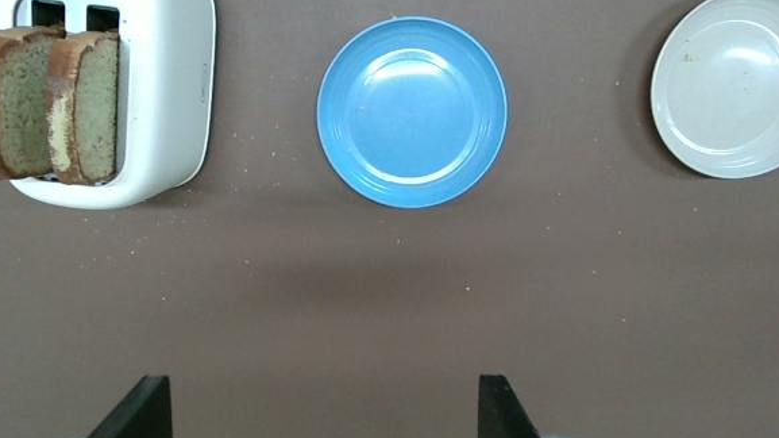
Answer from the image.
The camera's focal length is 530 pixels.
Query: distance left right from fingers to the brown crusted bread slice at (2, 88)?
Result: left: 225 millimetres
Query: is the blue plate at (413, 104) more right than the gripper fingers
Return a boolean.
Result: true
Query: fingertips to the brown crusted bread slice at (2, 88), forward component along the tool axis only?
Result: 186 millimetres
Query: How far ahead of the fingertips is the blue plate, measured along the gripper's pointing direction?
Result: 408 millimetres
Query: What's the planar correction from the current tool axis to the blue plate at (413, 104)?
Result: right: 67 millimetres and up: 116 millimetres
